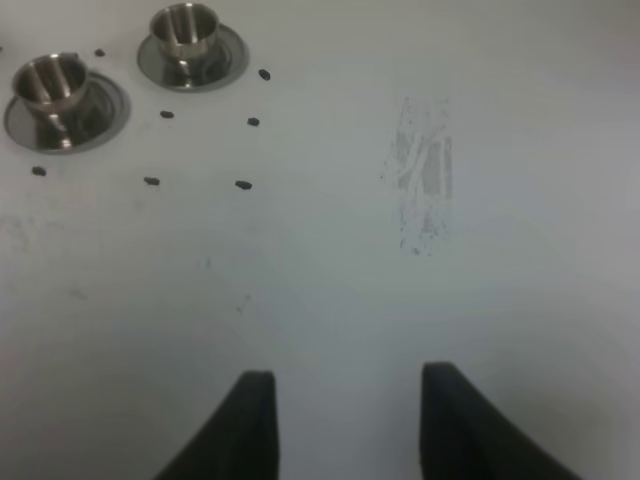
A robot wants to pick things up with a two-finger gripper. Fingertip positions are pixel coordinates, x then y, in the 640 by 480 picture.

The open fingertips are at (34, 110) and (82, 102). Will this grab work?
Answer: No

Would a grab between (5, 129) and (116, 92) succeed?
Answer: Yes

